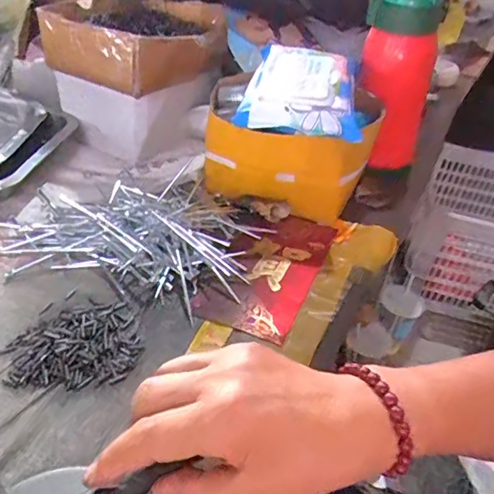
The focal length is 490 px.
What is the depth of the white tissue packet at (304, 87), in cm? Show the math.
Endpoints: (231, 117), (362, 135)
True size: about 12.9 cm
Size in pixels = sqrt((362 - 231)^2 + (135 - 117)^2) = 132 px
Distance = focal length * true size / size in pixels = 490 * 12.9 / 132 = 47.9 cm
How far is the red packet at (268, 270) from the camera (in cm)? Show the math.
Endpoints: (292, 216), (235, 329)
True size: about 11.6 cm
Size in pixels = sqrt((292 - 235)^2 + (329 - 216)^2) = 127 px
Distance = focal length * true size / size in pixels = 490 * 11.6 / 127 = 44.8 cm
